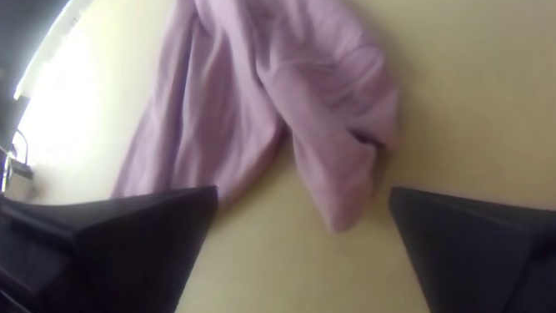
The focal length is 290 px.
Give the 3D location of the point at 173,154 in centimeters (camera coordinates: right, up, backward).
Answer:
(-10.1, 0.0, -26.5)

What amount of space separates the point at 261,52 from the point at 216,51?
2.33 inches

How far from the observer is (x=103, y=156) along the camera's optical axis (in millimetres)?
336

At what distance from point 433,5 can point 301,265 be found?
280 mm

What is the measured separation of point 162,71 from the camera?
290 millimetres

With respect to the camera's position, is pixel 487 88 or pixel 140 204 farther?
pixel 487 88

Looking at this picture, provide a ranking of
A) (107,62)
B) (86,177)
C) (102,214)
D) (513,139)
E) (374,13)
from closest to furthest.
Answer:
(102,214)
(513,139)
(374,13)
(86,177)
(107,62)

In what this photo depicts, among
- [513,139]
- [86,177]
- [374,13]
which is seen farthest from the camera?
[86,177]

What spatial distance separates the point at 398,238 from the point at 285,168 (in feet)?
0.355

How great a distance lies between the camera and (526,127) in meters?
0.174

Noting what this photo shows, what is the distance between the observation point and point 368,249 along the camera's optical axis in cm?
20.1

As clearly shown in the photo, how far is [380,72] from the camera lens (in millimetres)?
224

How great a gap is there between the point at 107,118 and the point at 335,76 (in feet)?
1.043

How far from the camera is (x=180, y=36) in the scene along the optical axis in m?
0.304

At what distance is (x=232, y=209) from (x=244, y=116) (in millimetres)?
87

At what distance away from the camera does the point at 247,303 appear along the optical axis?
0.721 feet

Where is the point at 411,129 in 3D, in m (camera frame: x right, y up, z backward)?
(0.107, 0.020, -0.213)

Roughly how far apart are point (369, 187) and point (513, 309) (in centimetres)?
15.6

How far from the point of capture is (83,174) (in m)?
0.345

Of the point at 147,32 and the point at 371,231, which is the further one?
the point at 147,32

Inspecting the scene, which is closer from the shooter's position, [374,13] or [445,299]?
[445,299]

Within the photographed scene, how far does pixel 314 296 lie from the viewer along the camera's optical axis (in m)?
0.204

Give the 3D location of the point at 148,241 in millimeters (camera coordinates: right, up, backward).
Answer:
(-35, -23, -69)
